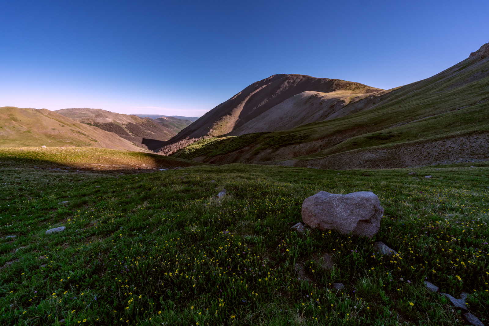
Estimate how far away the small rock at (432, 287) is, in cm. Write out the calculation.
Edges: (423, 282), (438, 291)
Actual size: about 36.4 cm
Apparent size = sqrt((438 - 423)^2 + (291 - 282)^2) = 17 px
Focal length: about 170 px
Distance = focal length * actual size / apparent size = 170 * 36.4 / 17 = 364.0 cm
